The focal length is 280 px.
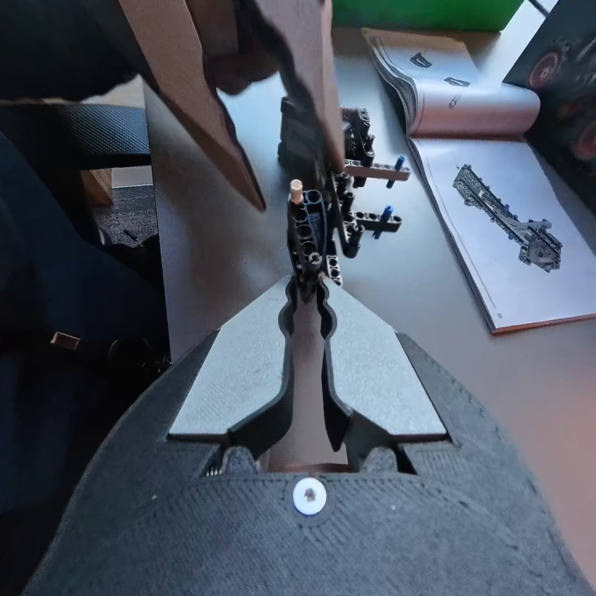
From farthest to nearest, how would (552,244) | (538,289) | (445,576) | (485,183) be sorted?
1. (485,183)
2. (552,244)
3. (538,289)
4. (445,576)

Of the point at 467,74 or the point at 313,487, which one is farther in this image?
the point at 467,74

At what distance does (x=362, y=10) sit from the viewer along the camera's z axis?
0.33 m

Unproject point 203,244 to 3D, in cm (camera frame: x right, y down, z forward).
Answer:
(-6.5, -3.7, 19.5)

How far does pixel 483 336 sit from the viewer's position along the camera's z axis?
18.8cm

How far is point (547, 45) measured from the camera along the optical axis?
0.838 ft

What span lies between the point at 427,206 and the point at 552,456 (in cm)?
19.4

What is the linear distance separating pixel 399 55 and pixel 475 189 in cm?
19.2

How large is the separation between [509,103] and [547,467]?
11.89 inches

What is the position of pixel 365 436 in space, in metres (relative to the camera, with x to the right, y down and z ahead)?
(0.016, 0.034, 0.065)

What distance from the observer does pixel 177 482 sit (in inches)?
2.17

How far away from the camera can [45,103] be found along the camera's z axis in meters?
0.33

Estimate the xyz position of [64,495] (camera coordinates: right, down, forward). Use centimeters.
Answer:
(-13.6, 11.5, 16.4)

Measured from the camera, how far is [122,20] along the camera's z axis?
0.387 feet

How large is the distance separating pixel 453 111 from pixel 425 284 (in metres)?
0.17

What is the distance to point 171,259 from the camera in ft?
0.61

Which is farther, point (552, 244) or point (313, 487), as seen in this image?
point (552, 244)

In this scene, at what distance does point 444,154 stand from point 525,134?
0.389 ft

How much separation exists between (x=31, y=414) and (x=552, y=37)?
1.623 feet

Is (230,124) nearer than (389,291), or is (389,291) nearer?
(230,124)

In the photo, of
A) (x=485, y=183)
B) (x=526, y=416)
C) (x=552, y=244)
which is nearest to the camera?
(x=526, y=416)

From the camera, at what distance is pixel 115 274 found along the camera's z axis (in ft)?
0.83

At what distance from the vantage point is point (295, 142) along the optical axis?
0.21 metres
